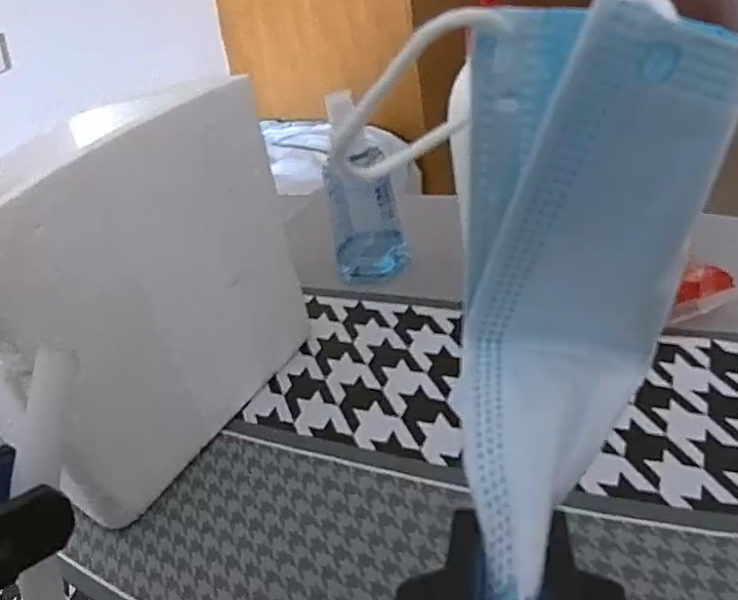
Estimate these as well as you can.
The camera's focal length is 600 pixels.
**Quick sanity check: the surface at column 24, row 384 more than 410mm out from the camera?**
No.

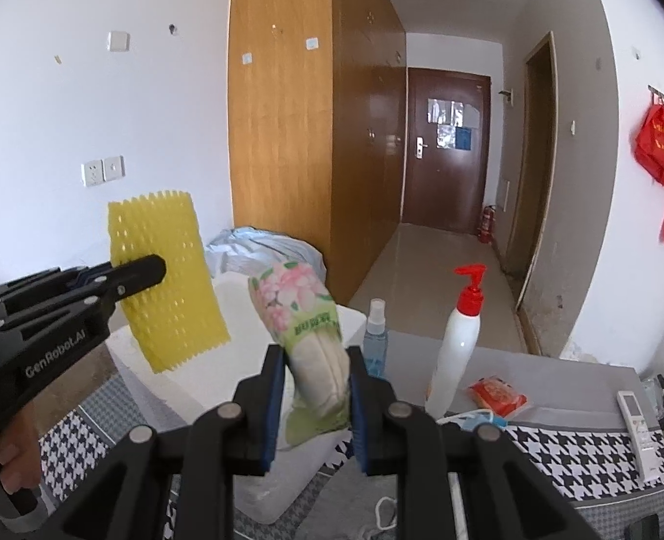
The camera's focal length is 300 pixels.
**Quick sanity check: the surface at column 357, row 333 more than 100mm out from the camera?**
Yes.

